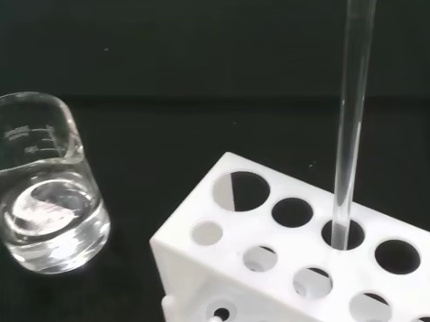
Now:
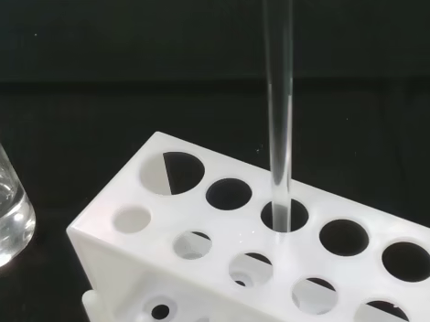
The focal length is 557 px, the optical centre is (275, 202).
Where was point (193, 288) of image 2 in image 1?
[260, 297]
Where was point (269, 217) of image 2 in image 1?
[328, 235]
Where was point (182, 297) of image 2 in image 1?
[243, 302]
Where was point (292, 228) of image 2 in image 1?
[349, 245]
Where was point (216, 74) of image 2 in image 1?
[272, 92]
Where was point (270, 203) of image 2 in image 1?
[330, 222]
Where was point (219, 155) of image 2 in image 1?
[283, 176]
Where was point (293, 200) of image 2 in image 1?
[351, 221]
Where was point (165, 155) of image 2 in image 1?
[233, 173]
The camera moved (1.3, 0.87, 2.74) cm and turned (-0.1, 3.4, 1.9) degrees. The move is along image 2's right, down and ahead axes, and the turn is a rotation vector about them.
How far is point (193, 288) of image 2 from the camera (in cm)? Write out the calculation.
In image 1: (260, 297)
Lens distortion: small
Without the rotation = (260, 297) rotated by (0.1, -3.4, -1.9) degrees = (230, 297)
Disparity in x = 230 - 193 = 37 px
Pixels from centre = 230 - 275 = -45 px
Depth = (focal length * move right - pixels from centre * move ahead) / disparity = (557 * 1.3 - (-45) * 2.74) / 37 = (724.1 - (-123.3)) / 37 = 847.4 / 37 = 22.9 cm
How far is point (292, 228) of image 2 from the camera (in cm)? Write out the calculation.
In image 1: (349, 245)
Lens distortion: small
Without the rotation = (349, 245) rotated by (0.1, -3.4, -1.9) degrees = (317, 242)
Disparity in x = 317 - 292 = 25 px
Pixels from centre = 317 - 275 = 42 px
Depth = (focal length * move right - pixels from centre * move ahead) / disparity = (557 * 1.3 - 42 * 2.74) / 25 = (724.1 - 115.08) / 25 = 609.02 / 25 = 24.4 cm
